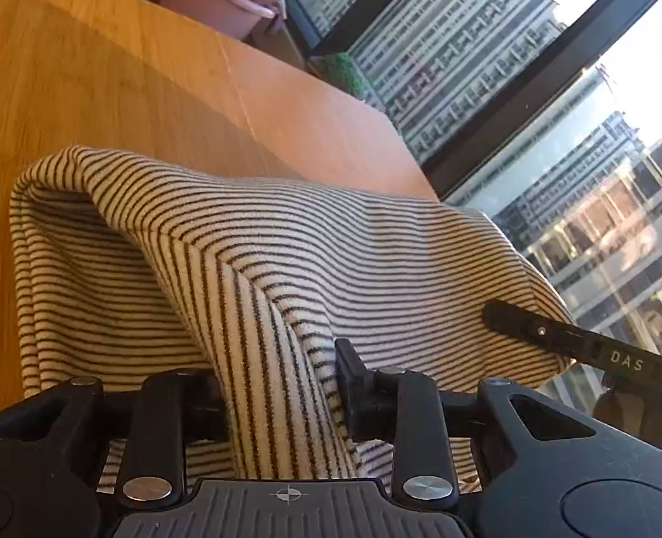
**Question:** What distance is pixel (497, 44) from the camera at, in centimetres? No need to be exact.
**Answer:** 108 cm.

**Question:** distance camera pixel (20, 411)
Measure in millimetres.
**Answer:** 73 mm.

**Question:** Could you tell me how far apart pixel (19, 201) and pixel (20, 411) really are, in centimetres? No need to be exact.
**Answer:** 12 cm.

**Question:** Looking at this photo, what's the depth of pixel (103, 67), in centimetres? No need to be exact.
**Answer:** 27 cm.

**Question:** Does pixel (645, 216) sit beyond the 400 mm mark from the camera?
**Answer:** Yes.

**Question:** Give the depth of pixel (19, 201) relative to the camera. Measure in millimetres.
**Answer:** 154 mm.

